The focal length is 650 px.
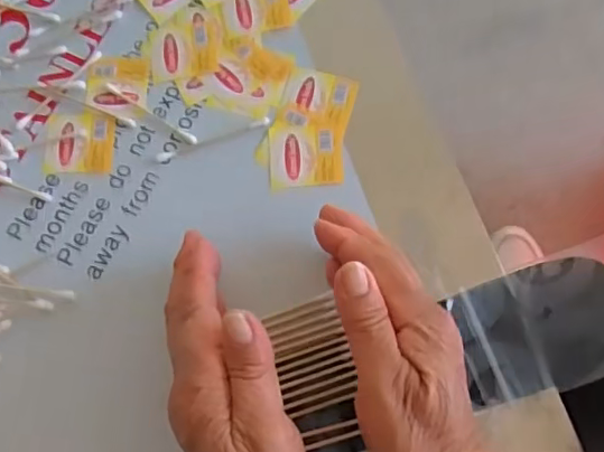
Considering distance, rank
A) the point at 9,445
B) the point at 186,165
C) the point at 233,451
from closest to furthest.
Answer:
the point at 233,451 < the point at 9,445 < the point at 186,165

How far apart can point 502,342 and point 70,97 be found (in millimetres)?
298

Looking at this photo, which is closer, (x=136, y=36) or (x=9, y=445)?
(x=9, y=445)

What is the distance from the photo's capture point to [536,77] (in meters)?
0.917

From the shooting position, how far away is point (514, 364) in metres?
0.338

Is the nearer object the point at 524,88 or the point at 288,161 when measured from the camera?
the point at 288,161

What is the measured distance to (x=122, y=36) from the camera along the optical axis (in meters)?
0.423

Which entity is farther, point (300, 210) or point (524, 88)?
point (524, 88)

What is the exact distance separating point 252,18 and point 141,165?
4.73 inches

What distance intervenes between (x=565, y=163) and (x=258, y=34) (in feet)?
1.947

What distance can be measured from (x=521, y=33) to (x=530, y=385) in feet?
2.500

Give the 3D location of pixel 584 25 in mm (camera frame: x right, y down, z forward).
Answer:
(418, -298, 957)

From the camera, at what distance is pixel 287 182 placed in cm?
38.5

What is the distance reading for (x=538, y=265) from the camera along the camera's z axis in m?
0.346

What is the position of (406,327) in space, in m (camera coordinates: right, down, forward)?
(0.045, 0.044, 0.281)

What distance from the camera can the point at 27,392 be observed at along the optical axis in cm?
35.1

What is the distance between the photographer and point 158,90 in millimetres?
408

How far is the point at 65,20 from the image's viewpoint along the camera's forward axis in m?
0.427

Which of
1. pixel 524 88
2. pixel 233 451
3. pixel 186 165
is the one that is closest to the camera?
pixel 233 451

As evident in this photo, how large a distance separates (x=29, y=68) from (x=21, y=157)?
0.202 ft

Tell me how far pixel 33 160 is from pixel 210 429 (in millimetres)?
221

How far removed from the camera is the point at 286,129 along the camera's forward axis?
0.393m

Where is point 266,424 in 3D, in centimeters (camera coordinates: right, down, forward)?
(-1.5, 8.2, 26.7)
